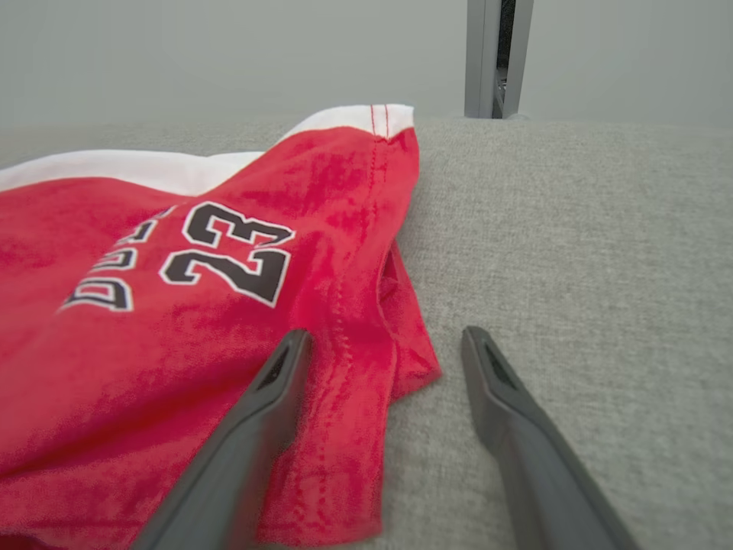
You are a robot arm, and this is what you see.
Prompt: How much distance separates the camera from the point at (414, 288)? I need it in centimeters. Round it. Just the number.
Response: 12

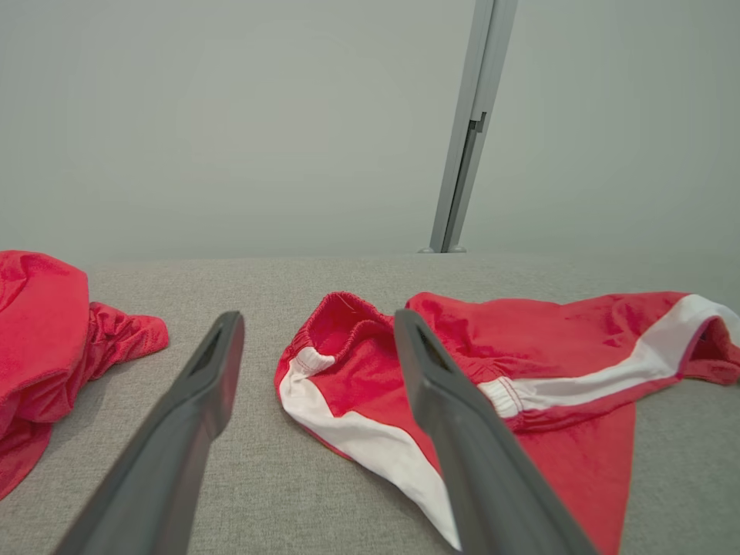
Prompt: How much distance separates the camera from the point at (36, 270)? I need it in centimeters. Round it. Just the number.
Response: 27

